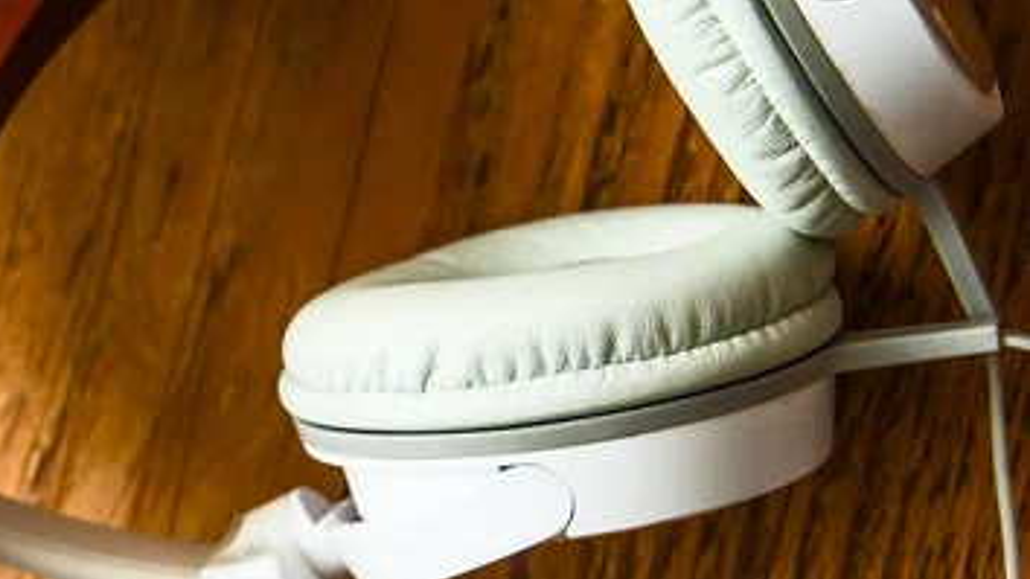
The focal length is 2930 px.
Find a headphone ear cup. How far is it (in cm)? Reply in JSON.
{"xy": [560, 318], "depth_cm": 34.4}
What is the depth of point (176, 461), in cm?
43.4
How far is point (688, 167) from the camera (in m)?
0.420
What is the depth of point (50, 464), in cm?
43.6
